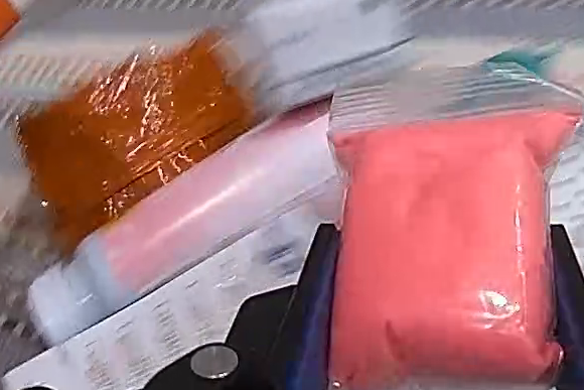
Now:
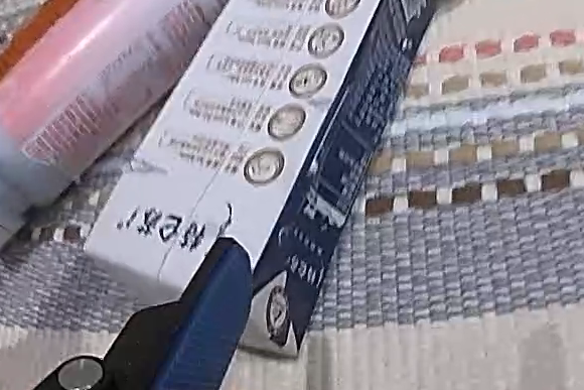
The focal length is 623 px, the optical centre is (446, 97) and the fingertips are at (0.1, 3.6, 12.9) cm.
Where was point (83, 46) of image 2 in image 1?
[205, 209]
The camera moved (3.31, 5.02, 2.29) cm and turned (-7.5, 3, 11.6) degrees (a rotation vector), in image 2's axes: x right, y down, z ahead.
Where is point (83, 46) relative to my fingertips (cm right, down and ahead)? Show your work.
In image 1: (205, 209)
Lens distortion: too large to triangulate
Depth ≈ 17.8 cm
Right of the camera ≈ -11.9 cm
Down from the camera ≈ -1.6 cm
From the fingertips = (right, down, depth) - fingertips = (-11.9, -1.6, 17.8) - (0.1, 3.6, 12.9) = (-12.0, -5.2, 4.9) cm
Would the fingertips close on that exact spot? no
